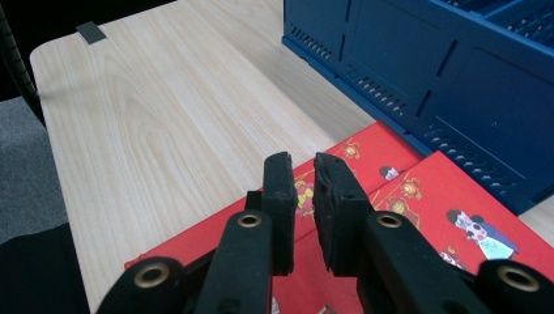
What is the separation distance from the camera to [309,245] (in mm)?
134

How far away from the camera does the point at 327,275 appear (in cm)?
12.7

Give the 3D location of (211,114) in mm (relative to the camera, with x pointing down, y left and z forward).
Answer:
(-36, 56, 243)

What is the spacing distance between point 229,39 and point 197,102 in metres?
0.100

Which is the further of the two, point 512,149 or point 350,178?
point 512,149

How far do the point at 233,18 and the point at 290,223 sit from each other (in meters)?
0.321

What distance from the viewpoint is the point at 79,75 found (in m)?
0.283

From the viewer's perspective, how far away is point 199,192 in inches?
7.79

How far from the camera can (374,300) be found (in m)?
0.066

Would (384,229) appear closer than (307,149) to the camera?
Yes

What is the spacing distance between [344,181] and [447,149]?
0.150 metres

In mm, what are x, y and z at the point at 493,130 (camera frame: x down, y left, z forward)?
(-15, -124, 161)

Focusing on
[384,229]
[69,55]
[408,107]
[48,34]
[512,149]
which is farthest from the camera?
[48,34]

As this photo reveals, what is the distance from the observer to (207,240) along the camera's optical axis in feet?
0.485

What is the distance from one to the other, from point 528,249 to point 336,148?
4.12 inches

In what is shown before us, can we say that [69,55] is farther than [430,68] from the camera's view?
Yes

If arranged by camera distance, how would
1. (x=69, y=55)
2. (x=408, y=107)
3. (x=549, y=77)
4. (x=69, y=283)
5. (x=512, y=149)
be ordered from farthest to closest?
1. (x=69, y=55)
2. (x=69, y=283)
3. (x=408, y=107)
4. (x=512, y=149)
5. (x=549, y=77)

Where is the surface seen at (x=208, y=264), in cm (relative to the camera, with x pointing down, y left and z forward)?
(2.7, 1.7, 7.1)

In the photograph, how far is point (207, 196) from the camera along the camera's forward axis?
196mm

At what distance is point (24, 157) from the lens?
1.019 meters

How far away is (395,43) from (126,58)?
0.262 metres

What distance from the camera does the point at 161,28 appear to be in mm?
330

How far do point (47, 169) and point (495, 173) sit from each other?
4.076 ft
